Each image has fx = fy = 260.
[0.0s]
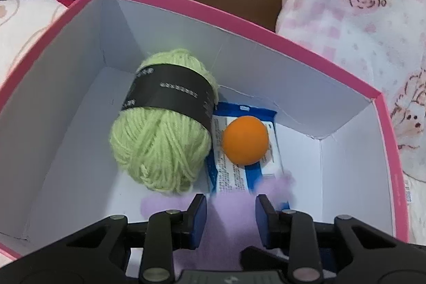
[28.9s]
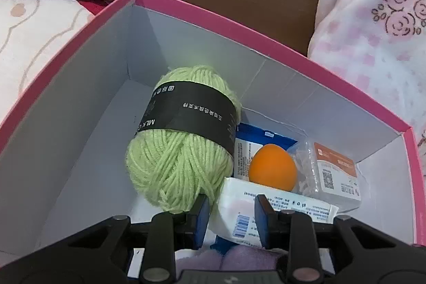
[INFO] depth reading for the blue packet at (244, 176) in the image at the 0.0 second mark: 9 inches
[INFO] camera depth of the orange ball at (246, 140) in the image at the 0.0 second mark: 8 inches
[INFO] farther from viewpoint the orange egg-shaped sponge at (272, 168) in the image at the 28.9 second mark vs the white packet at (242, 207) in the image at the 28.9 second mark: the orange egg-shaped sponge
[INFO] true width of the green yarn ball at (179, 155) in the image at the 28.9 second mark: 3 inches
